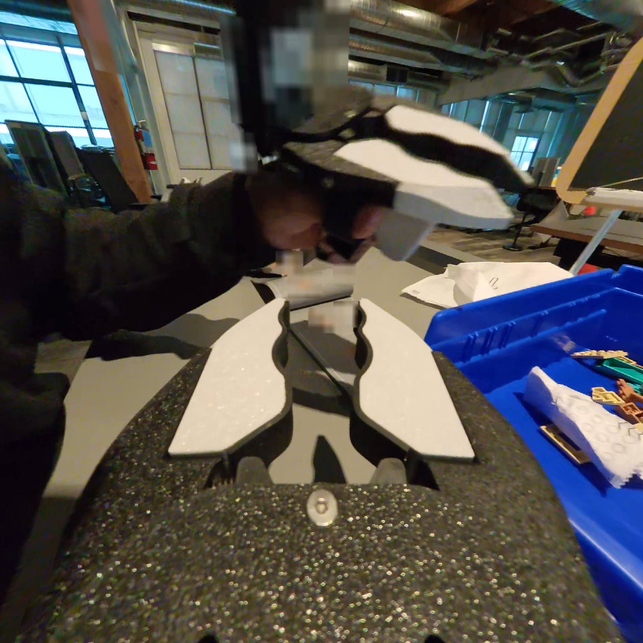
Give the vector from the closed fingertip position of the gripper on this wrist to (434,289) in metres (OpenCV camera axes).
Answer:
(0.188, -0.043, 0.303)

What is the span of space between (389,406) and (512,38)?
768.5 centimetres

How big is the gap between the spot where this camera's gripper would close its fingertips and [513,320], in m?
0.187

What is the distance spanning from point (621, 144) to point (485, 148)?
456 mm

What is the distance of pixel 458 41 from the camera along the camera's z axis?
468.5 cm

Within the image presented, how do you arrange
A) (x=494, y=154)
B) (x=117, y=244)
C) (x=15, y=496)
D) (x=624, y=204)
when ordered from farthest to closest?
1. (x=624, y=204)
2. (x=117, y=244)
3. (x=15, y=496)
4. (x=494, y=154)

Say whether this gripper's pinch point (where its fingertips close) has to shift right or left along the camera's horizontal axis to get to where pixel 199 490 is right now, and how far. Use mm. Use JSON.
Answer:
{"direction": "left", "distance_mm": 25}

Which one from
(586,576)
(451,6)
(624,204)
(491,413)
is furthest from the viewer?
(451,6)

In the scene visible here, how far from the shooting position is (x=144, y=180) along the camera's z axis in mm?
2497

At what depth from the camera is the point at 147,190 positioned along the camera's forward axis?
2.535 metres

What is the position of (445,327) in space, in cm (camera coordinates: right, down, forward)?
(8.9, 0.4, 19.4)

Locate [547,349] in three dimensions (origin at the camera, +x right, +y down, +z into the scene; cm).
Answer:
(23.4, 2.9, 27.9)

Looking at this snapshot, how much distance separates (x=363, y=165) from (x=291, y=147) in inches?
1.67

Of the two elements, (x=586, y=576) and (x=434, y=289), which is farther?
(x=434, y=289)

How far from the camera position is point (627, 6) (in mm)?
3167

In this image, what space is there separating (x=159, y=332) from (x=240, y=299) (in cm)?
12.8

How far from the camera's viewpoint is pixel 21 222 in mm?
215

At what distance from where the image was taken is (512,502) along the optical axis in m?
0.054

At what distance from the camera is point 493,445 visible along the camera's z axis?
0.065 metres

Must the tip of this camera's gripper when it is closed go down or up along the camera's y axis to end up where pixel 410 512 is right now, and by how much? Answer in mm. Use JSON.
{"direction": "down", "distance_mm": 44}

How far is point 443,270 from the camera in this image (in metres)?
0.570

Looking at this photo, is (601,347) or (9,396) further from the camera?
(601,347)

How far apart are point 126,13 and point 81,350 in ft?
21.103

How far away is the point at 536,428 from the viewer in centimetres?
22.7

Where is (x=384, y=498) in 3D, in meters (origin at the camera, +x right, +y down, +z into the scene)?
(0.012, 0.034, 0.051)

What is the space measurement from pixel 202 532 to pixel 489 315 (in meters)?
0.229
